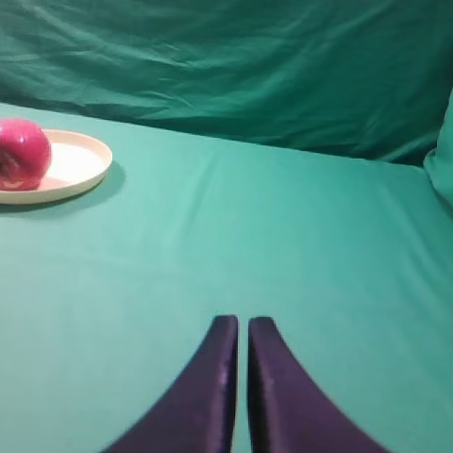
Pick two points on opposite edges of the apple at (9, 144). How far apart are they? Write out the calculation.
True span: about 8.1 cm
Edges: (9, 118), (9, 190)
Span in pixels = 190 - 118 = 72 px
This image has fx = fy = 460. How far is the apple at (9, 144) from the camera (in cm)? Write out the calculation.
Distance from the camera = focal length * true span / span in pixels = 460 * 8.1 / 72 = 51.8 cm
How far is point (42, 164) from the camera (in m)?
0.55
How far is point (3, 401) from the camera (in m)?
0.34
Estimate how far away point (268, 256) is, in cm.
53.7
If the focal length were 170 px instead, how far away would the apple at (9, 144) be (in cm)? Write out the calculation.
Distance from the camera = focal length * true span / span in pixels = 170 * 8.1 / 72 = 19.1 cm
